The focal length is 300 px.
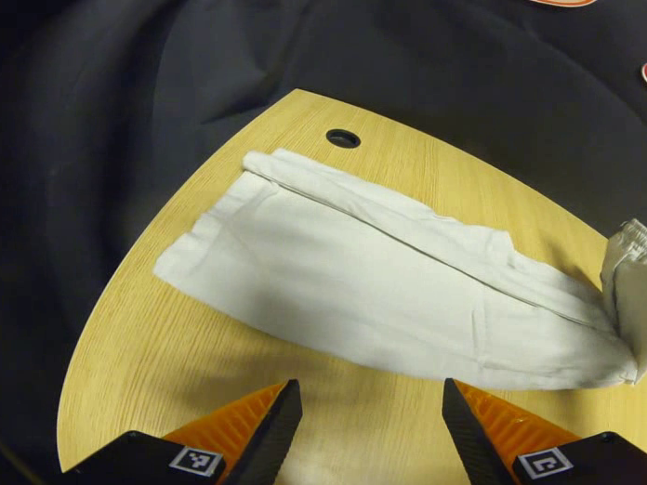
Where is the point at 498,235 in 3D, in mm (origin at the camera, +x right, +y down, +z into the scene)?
(211, -13, 316)

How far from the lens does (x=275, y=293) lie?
0.756ft

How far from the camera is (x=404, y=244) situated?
28.6 centimetres

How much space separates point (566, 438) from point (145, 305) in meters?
0.27

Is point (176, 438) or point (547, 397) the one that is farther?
point (547, 397)

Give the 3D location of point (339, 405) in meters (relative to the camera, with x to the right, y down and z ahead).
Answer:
(0.007, 0.134, 0.186)

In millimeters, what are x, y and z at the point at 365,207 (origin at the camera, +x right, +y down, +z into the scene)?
(42, -40, 295)

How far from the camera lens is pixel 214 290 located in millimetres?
220

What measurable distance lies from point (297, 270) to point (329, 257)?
3.2 centimetres

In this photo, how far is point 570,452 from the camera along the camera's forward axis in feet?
0.14

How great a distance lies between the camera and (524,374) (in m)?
0.22

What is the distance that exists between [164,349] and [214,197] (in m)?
0.17

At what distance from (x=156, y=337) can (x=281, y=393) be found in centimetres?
12.5

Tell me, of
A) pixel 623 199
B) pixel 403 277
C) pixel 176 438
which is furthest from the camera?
pixel 623 199

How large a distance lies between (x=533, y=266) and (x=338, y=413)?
0.995ft

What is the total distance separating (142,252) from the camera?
22.6 cm

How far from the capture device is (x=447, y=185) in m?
0.38

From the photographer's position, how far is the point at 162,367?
175 millimetres

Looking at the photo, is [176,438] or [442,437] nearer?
[176,438]

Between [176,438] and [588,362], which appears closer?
[176,438]

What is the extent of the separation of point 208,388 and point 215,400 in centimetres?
1.1

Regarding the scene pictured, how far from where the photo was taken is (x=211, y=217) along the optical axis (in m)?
0.26

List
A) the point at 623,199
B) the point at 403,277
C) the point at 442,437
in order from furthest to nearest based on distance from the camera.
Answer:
the point at 623,199
the point at 403,277
the point at 442,437
